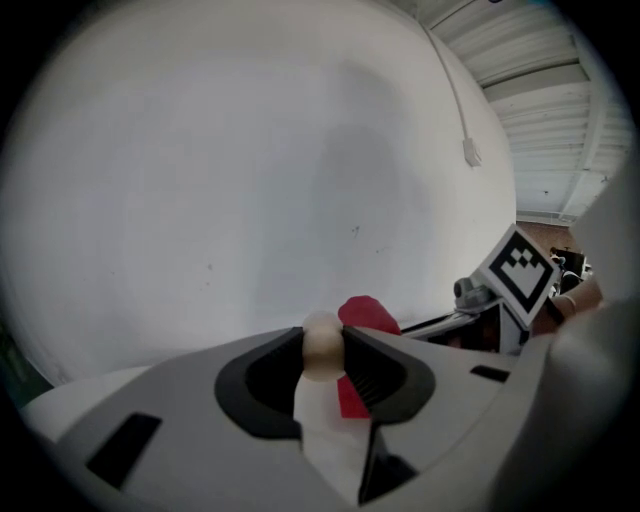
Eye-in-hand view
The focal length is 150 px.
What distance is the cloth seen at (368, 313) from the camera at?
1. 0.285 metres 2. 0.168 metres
2

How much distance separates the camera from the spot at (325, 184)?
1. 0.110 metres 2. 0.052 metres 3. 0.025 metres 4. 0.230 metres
4

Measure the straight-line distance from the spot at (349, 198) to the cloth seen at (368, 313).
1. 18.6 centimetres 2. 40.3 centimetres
1

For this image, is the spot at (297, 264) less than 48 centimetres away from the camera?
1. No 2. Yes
2

